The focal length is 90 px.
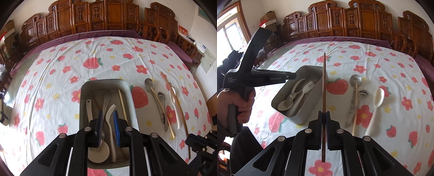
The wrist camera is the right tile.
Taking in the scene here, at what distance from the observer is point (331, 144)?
0.064 m

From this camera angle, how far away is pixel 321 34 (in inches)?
49.39

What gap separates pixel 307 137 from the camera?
0.071 metres

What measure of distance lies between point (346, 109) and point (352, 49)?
0.409 metres

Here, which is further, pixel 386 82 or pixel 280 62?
pixel 280 62

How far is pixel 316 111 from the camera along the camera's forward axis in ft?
0.829

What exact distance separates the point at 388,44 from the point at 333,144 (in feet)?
3.914

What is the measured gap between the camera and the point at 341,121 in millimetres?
218

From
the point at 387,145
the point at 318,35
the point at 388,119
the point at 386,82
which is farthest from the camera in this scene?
the point at 318,35

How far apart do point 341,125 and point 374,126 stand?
0.307ft

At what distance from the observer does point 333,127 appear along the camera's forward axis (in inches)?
3.39

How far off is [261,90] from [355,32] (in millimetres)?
1289

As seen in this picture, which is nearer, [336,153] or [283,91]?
[336,153]

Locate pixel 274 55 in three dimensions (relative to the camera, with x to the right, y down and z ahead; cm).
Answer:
(-54.9, -36.0, 77.8)

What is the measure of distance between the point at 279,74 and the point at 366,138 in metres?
0.152

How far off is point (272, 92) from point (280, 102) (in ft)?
0.414

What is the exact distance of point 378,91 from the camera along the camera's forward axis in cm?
23.9

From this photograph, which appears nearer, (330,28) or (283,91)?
(283,91)

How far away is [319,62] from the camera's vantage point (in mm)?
445

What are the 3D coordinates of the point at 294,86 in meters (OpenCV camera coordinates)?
(-0.115, -0.005, 0.309)

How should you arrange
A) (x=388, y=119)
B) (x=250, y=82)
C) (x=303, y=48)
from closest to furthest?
(x=250, y=82)
(x=388, y=119)
(x=303, y=48)

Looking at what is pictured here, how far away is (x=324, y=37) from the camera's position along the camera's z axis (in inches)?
47.09

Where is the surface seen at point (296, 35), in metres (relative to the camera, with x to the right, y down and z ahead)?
(-0.571, -1.079, 1.449)
